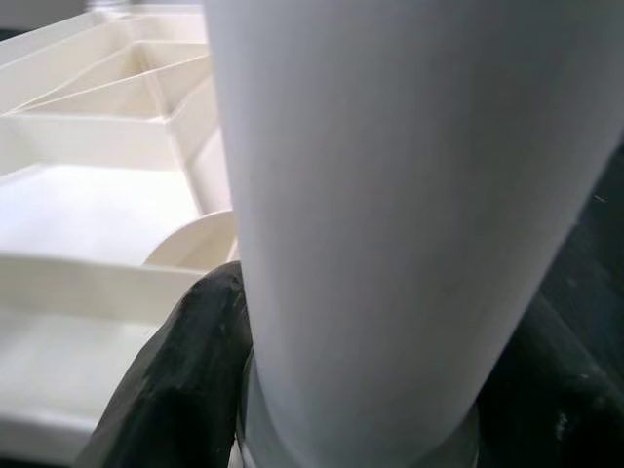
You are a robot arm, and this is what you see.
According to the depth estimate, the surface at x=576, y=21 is 0.04 metres from the camera.
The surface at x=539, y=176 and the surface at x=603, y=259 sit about 0.21 metres from each other.
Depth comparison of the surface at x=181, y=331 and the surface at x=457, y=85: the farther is the surface at x=181, y=331.
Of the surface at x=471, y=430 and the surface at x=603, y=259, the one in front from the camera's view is the surface at x=471, y=430.
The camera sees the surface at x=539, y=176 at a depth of 0.05 metres.
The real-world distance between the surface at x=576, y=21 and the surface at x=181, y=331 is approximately 0.06 metres.
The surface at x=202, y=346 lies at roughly 0.06 metres from the camera.
